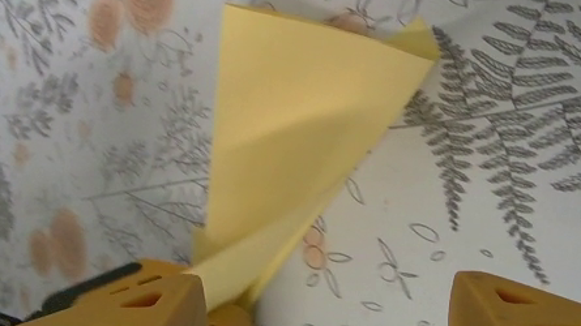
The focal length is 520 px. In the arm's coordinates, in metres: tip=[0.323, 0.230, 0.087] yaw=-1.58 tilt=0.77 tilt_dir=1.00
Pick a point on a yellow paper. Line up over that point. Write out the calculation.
Yellow paper: at (311, 93)
Going straight down, the gripper lands at: (486, 213)
Offset right in the image ≈ -0.059 m
Offset up in the image ≈ 0.034 m
Image right, in the arm's axes = (cos(yaw), sin(yaw)) = (cos(-1.58), sin(-1.58)) = (-0.009, -1.000)
Image up, in the arm's axes = (-sin(yaw), cos(yaw)) = (1.000, -0.009)
Move = offset right × image right + offset up × image up = -0.059 × (-0.009, -1.000) + 0.034 × (1.000, -0.009) = (0.035, 0.059) m
New position = tip + move = (0.323, 0.230) + (0.035, 0.059) = (0.358, 0.289) m
Length of the move = √(0.035² + 0.059²) = 0.069 m
Lined up before the move (within 0.02 m)? 0.069 ≥ 0.02, so no
